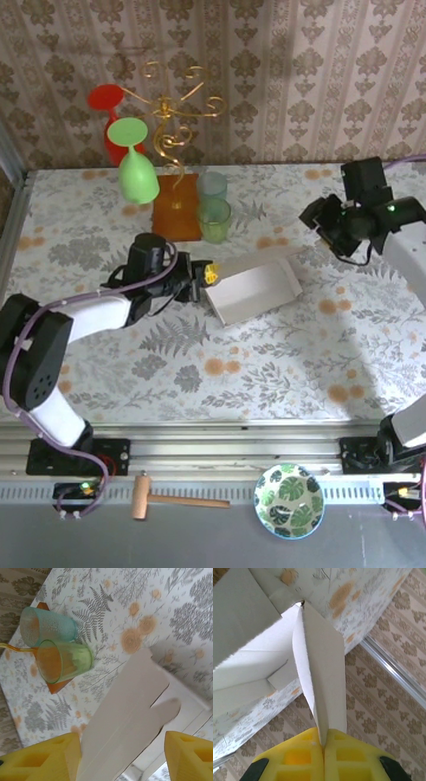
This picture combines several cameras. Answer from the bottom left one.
Before approaching the teal cup at pixel (45, 625), how far must I move horizontally and vertically to be lined up, in cm? Format: JSON Use signs: + is right and up. Answer: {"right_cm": -13.7, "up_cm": 1.9}
Give the depth of the green cup at pixel (63, 659) relative to the camera. Answer in cm. Format: JSON Answer: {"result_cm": 30.4}
How far in front of the tool tip does the teal cup at pixel (45, 625) sit along the gripper's axis, ignoring sideways offset, in cm? Format: JSON Answer: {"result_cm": 26.0}
Please report the left/right offset of the green cup at pixel (63, 659) from the gripper. Answer in cm. Format: JSON Use signs: + is right. Answer: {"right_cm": -9.9}
